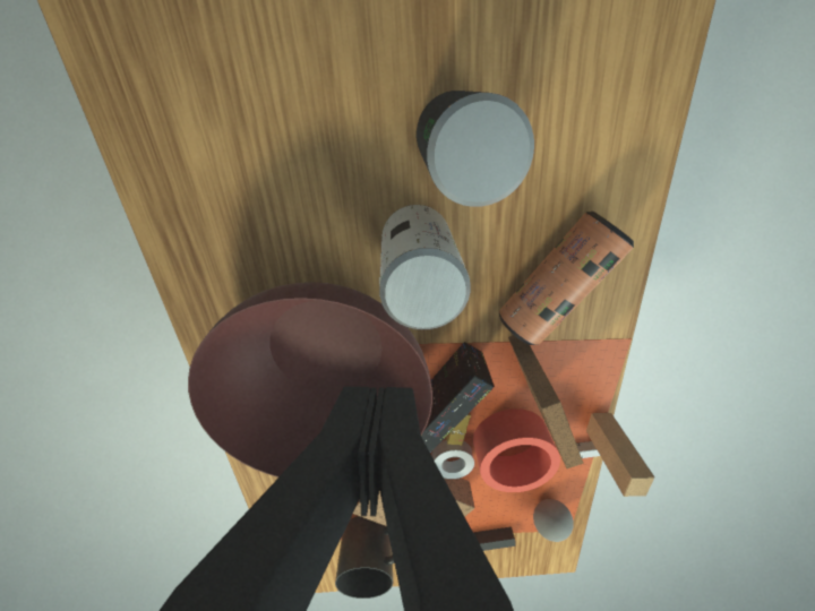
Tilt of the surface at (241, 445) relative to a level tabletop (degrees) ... 85
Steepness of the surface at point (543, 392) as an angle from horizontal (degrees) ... 90
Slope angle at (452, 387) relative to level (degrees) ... 90
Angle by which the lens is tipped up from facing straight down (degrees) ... 29
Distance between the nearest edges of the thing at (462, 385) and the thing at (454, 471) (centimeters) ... 5
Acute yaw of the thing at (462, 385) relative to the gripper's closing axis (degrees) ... 56
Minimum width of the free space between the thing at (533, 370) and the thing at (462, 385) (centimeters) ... 3
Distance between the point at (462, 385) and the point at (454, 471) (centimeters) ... 19
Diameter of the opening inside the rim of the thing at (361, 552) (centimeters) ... 8
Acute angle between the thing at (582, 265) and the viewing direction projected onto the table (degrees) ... 38
